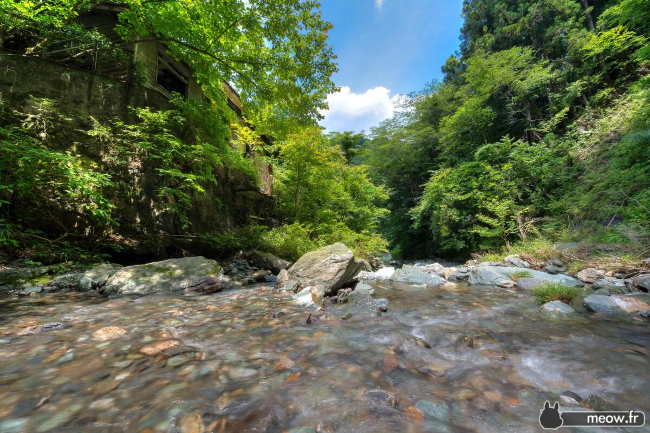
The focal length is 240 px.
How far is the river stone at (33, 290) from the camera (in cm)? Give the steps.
Opposite edges: (23, 290), (42, 289)
Real size ≈ 31.3 cm
Apparent size = √((42 − 23)² + (290 − 289)²) = 19 px
Depth = focal length × real size / apparent size = 240 × 31.3 / 19 = 395.4 cm
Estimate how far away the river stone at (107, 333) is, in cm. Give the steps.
Opposite edges: (92, 337), (126, 330)
Real size ≈ 35.4 cm
Apparent size = √((126 − 92)² + (337 − 330)²) = 35 px
Depth = focal length × real size / apparent size = 240 × 35.4 / 35 = 242.7 cm
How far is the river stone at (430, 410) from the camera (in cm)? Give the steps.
Opposite edges: (414, 406), (449, 414)
Real size ≈ 23.5 cm
Apparent size = √((449 − 414)² + (414 − 406)²) = 36 px
Depth = focal length × real size / apparent size = 240 × 23.5 / 36 = 156.7 cm
